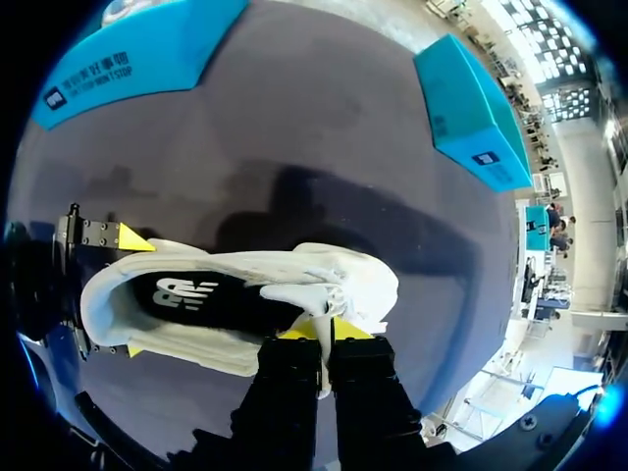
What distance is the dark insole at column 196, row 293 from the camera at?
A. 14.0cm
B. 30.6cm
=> A
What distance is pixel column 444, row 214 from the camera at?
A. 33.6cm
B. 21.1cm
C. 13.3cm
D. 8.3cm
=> A
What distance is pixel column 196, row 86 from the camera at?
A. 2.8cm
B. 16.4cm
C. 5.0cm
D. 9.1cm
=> B
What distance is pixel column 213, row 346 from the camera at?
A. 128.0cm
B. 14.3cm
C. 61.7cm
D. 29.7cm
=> B
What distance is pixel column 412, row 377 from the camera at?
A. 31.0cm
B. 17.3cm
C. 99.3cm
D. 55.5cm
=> A
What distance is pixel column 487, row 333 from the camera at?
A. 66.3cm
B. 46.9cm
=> B
